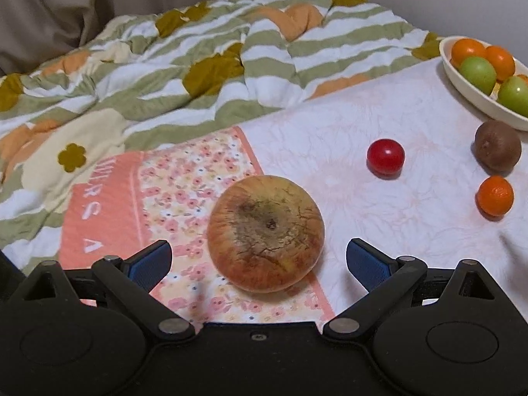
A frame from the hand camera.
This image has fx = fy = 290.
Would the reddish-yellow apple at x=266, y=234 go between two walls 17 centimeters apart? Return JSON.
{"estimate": true}

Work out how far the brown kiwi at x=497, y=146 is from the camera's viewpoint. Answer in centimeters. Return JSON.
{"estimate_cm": 20.0}

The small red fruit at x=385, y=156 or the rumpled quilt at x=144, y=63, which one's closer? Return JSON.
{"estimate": "small red fruit"}

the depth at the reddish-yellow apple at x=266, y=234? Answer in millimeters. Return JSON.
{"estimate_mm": 151}

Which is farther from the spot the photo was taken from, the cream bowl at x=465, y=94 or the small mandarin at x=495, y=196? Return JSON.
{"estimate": "cream bowl"}

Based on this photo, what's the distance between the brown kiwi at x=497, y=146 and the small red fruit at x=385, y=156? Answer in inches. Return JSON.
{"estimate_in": 4.8}

